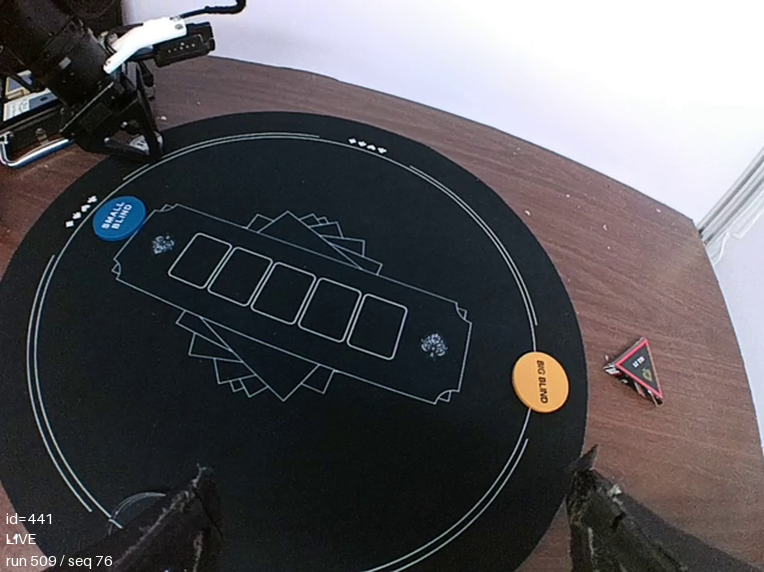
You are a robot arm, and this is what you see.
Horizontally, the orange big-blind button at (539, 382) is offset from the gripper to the right.
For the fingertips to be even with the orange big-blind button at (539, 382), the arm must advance 167 mm.
